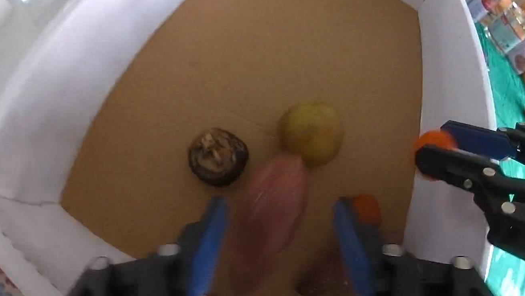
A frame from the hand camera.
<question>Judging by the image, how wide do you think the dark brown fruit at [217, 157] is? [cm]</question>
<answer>4.2cm</answer>
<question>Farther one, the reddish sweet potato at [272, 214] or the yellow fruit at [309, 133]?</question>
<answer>The yellow fruit</answer>
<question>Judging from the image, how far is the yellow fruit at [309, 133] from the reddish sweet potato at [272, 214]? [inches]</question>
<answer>2.5in</answer>
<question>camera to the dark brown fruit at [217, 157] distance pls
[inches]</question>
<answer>6.7in</answer>
